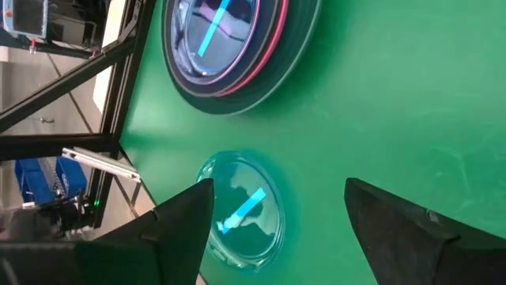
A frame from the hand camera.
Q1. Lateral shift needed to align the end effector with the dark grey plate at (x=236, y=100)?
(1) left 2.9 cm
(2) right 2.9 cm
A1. 1

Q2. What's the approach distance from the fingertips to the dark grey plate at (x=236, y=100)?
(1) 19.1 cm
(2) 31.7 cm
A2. 1

